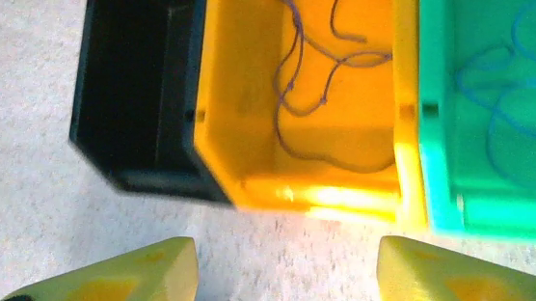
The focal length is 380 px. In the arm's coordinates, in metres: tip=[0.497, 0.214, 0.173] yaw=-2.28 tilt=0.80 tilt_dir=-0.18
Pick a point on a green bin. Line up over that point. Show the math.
Green bin: at (434, 189)
Where the gripper would land: (393, 223)
Gap right in the picture ≈ 0.025 m
Gap up in the picture ≈ 0.017 m
Picture right, in the arm's axes = (cos(yaw), sin(yaw)) = (cos(-2.28), sin(-2.28)) = (-0.651, -0.759)
Picture up, in the arm's axes = (-sin(yaw), cos(yaw)) = (0.759, -0.651)
Move = gap right × picture right + gap up × picture up = 0.025 × (-0.651, -0.759) + 0.017 × (0.759, -0.651) = (-0.003, -0.030) m
Goal = tip + move = (0.497, 0.214) + (-0.003, -0.030) = (0.494, 0.184) m
Distance to move = √((-0.003)² + (-0.030)²) = 0.030 m
Lined up already (within 0.02 m)? 0.030 ≥ 0.02, so no
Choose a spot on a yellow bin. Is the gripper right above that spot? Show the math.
Yellow bin: at (232, 73)
Where the gripper would land: (393, 223)
Gap right in the picture ≈ -0.086 m
Gap up in the picture ≈ 0.090 m
Picture right, in the arm's axes = (cos(yaw), sin(yaw)) = (cos(-2.28), sin(-2.28)) = (-0.651, -0.759)
Picture up, in the arm's axes = (-sin(yaw), cos(yaw)) = (0.759, -0.651)
Move = gap right × picture right + gap up × picture up = -0.086 × (-0.651, -0.759) + 0.090 × (0.759, -0.651) = (0.124, 0.007) m
Goal = tip + move = (0.497, 0.214) + (0.124, 0.007) = (0.621, 0.221) m
Distance to move = √(0.124² + 0.007²) = 0.124 m
Lined up (within 0.02 m)? 0.124 ≥ 0.02, so no
